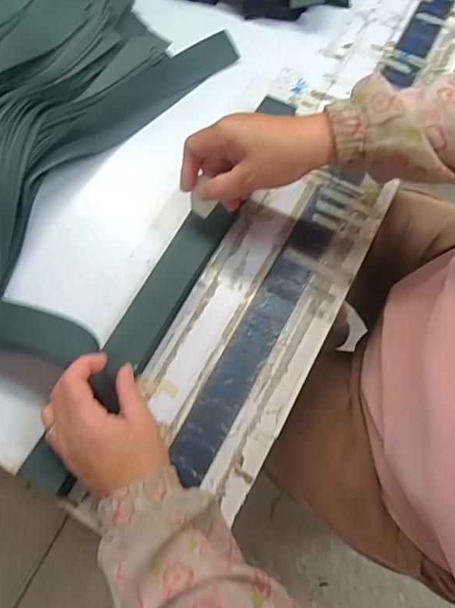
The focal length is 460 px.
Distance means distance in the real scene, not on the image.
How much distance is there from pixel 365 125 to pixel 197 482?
0.32m

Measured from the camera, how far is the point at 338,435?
0.48 meters

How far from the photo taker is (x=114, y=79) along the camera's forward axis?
491 millimetres

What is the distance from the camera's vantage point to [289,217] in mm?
479

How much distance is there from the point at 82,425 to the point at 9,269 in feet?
0.63

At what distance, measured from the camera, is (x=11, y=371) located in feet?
1.35

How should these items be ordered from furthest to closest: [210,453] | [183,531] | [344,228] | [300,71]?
[300,71] → [344,228] → [210,453] → [183,531]

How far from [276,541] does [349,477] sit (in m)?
0.69

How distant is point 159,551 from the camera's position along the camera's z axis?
31.2 centimetres

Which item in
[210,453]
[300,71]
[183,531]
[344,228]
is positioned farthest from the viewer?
[300,71]

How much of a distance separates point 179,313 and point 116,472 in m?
0.17

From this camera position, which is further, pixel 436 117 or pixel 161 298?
pixel 161 298

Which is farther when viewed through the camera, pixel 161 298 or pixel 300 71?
pixel 300 71

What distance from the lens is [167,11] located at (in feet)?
1.81

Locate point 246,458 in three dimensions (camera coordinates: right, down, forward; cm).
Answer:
(1.3, 13.0, 41.5)

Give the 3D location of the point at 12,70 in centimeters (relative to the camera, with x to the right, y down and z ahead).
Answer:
(-23.9, -25.9, 46.2)

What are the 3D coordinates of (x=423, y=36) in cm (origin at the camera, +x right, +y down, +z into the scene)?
(23.1, -32.6, 54.7)

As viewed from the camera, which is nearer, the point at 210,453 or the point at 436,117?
the point at 436,117

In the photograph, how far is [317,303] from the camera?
0.46 metres

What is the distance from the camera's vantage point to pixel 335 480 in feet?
1.55

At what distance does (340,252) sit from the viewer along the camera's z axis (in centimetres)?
47.6

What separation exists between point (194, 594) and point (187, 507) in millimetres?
50

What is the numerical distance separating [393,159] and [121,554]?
34.6cm
